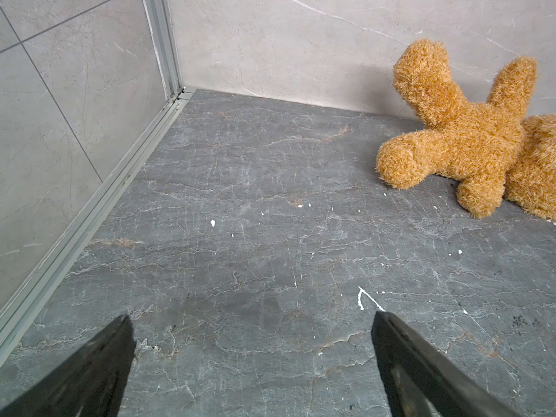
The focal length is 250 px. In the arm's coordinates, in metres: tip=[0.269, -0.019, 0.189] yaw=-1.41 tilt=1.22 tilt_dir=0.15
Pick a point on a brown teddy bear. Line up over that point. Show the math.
Brown teddy bear: at (469, 143)
Where the gripper would land: (250, 392)
Error right in the image: about 0.315 m
Error up in the image: about 0.267 m
Image right, in the arm's axes = (cos(yaw), sin(yaw)) = (cos(-1.41), sin(-1.41)) = (0.160, -0.987)
Image up, in the arm's axes = (-sin(yaw), cos(yaw)) = (0.987, 0.160)
Move = error right * image right + error up * image up = 0.315 * (0.160, -0.987) + 0.267 * (0.987, 0.160) = (0.314, -0.268) m
Goal = tip + move = (0.269, -0.019) + (0.314, -0.268) = (0.583, -0.287) m
Distance to move = sqrt(0.314^2 + (-0.268)^2) = 0.413 m
Lined up before the move (within 0.02 m)? 0.413 >= 0.02, so no
